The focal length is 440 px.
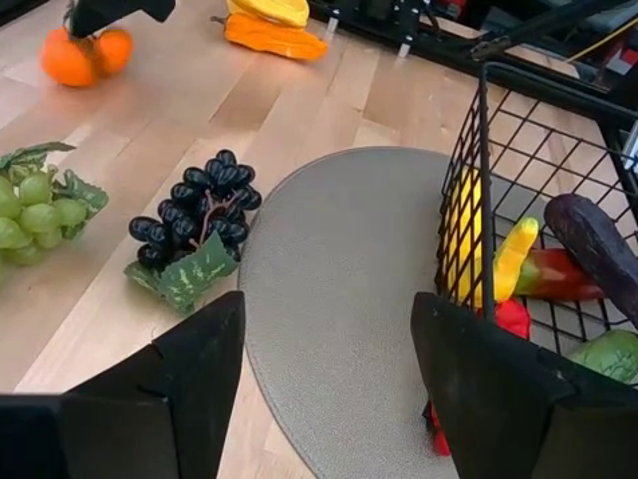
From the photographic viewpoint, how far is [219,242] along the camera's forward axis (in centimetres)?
26.5

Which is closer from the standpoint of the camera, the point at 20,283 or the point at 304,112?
the point at 20,283

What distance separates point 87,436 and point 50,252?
0.291 metres

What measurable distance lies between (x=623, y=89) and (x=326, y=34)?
1.325ft

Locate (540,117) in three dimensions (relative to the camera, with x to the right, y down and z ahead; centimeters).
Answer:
(29.7, -16.4, 60.5)

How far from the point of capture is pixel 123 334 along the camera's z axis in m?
0.263

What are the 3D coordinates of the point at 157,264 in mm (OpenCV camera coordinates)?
(-105, 17, 276)

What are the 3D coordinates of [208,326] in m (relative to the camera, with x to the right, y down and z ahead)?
(-0.022, 0.017, 0.084)

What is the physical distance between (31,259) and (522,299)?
0.367m

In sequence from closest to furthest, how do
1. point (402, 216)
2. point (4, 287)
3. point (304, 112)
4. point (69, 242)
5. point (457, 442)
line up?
point (457, 442) < point (4, 287) < point (69, 242) < point (402, 216) < point (304, 112)

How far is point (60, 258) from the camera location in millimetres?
283

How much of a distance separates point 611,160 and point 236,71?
19.07 inches

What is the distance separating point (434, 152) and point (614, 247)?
20.8 centimetres

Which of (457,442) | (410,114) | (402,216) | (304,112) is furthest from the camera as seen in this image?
(410,114)

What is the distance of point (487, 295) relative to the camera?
0.215 m

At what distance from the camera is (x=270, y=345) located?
11.16 inches

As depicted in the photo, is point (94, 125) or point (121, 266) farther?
point (94, 125)

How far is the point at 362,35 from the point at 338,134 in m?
0.236

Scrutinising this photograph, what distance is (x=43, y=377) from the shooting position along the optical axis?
0.237 metres

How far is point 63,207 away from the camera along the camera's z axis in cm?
25.4

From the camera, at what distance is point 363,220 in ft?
1.260

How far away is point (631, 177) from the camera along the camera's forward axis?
0.550 meters

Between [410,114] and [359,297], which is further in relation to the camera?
[410,114]
